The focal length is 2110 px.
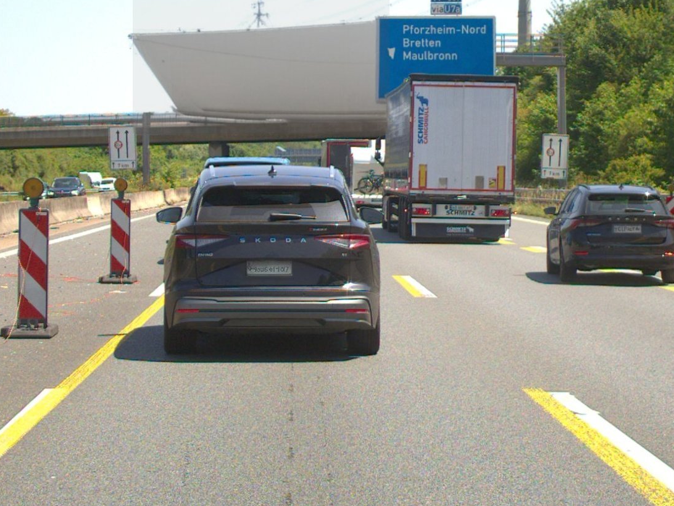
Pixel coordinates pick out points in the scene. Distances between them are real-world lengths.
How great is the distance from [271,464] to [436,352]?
706 cm

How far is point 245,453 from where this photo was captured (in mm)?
11539

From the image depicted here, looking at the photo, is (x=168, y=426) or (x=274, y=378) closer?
(x=168, y=426)

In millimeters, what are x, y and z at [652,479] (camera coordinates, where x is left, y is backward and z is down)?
(-1609, -10785, 1141)

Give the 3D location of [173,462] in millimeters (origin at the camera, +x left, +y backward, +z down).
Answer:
(867, -11257, 1103)

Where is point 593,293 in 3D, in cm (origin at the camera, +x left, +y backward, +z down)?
(-337, -2781, 54)

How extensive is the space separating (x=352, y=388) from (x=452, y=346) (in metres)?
4.17

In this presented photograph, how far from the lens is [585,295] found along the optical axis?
1089 inches

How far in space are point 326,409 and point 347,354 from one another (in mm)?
4290

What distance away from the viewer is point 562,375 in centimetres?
1638

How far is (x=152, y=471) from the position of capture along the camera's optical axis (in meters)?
11.0

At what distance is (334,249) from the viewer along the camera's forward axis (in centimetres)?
1672

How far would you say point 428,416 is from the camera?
13.5m

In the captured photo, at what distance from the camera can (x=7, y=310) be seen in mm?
23517

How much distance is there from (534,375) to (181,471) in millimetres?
5863

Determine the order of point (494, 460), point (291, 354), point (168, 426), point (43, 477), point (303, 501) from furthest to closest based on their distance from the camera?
1. point (291, 354)
2. point (168, 426)
3. point (494, 460)
4. point (43, 477)
5. point (303, 501)

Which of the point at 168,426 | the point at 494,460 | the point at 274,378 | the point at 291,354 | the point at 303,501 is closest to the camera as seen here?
the point at 303,501

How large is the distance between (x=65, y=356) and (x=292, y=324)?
2.16 m

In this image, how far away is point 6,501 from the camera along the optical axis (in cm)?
1001

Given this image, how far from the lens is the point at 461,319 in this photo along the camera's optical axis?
22678 millimetres

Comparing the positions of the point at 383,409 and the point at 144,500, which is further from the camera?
the point at 383,409

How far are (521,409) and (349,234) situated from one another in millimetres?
3185
